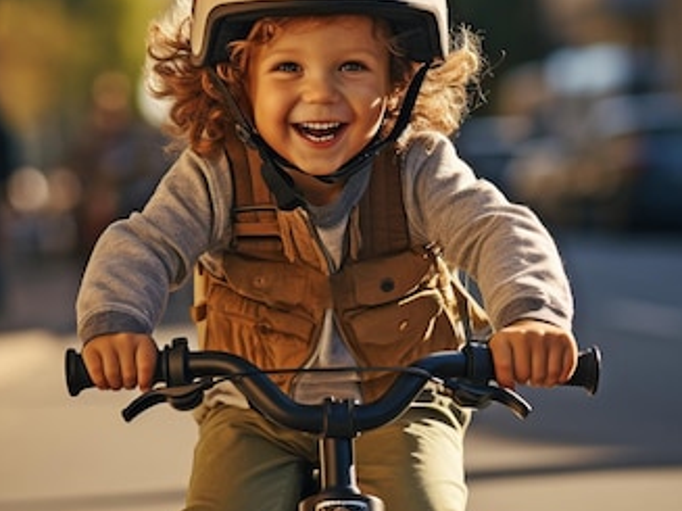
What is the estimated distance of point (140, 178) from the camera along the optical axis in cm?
2459

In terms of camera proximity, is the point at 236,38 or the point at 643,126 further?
the point at 643,126

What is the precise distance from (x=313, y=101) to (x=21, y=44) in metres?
67.1

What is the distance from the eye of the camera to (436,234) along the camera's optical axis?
4240 mm

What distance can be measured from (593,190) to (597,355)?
29.0 meters

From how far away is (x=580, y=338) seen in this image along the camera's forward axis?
52.1 feet

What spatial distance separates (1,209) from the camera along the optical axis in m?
21.1

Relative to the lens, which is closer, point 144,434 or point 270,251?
point 270,251

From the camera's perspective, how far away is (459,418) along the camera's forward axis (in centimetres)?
429

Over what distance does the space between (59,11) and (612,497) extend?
63583 mm

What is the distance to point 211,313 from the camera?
4.34 metres

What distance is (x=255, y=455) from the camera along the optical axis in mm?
4101

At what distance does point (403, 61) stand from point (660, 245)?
2466 cm

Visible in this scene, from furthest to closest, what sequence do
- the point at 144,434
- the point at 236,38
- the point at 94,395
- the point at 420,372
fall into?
the point at 94,395
the point at 144,434
the point at 236,38
the point at 420,372

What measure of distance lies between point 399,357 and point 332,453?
0.62 m

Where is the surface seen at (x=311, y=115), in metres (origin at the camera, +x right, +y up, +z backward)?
(-0.05, 0.23, -4.15)

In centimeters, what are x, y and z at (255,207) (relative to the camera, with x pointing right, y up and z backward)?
(-15, 8, -427)

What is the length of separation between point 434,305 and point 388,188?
0.22 metres

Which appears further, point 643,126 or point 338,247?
point 643,126

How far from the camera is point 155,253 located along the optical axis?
4142mm

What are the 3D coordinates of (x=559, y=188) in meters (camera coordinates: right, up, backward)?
(3.14, 0.96, -35.55)

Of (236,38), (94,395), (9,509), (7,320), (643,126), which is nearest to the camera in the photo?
(236,38)

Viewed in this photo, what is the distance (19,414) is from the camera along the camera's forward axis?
12048mm
